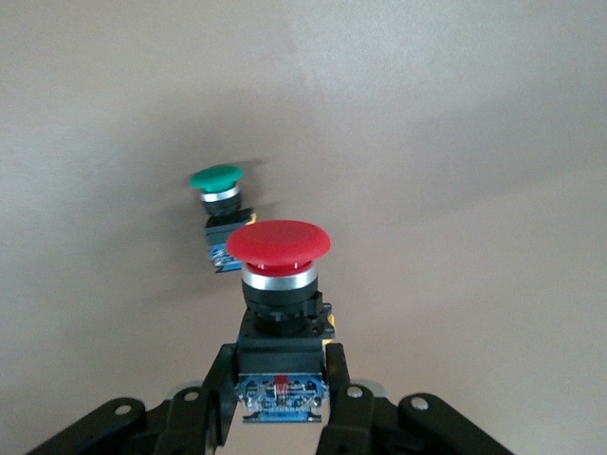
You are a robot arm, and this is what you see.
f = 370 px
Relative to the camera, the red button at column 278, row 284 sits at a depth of 13.7 centimetres.
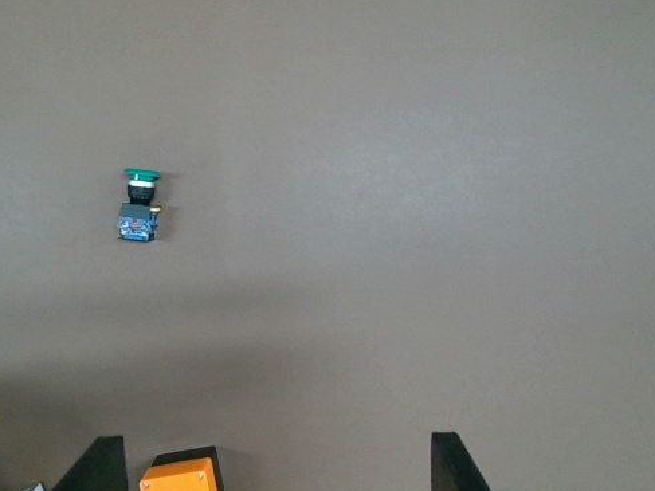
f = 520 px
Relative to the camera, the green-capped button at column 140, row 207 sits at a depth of 55.8 centimetres.
